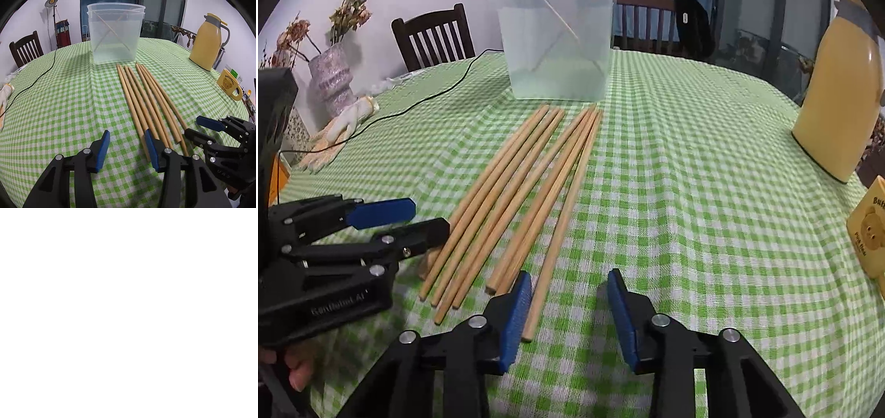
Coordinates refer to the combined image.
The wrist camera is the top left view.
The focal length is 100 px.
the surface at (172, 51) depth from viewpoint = 41 cm.
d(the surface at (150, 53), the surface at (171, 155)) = 38 cm.
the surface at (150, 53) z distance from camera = 34 cm.
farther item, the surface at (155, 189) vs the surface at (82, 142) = The surface at (82, 142).
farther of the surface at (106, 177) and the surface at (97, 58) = The surface at (97, 58).
